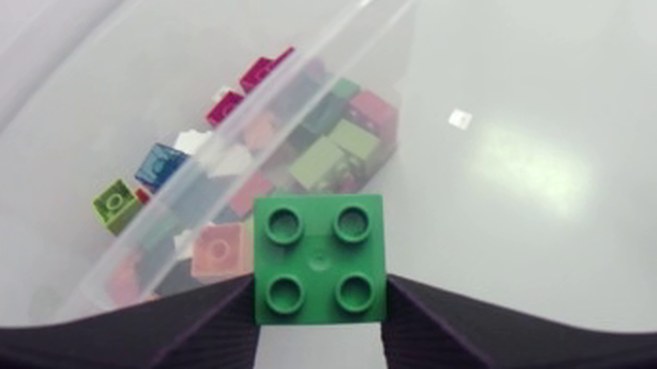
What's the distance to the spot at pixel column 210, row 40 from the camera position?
41 centimeters
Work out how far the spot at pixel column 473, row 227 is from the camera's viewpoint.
28 centimeters
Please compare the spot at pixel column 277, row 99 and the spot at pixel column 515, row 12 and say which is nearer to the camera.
the spot at pixel column 277, row 99
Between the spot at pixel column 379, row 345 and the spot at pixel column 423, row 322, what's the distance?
20 centimeters
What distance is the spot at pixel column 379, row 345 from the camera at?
26 centimeters
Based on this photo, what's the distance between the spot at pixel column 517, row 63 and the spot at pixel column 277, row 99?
28 centimeters
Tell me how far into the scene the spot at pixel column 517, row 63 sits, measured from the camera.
34 centimeters
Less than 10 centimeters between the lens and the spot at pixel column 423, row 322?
yes
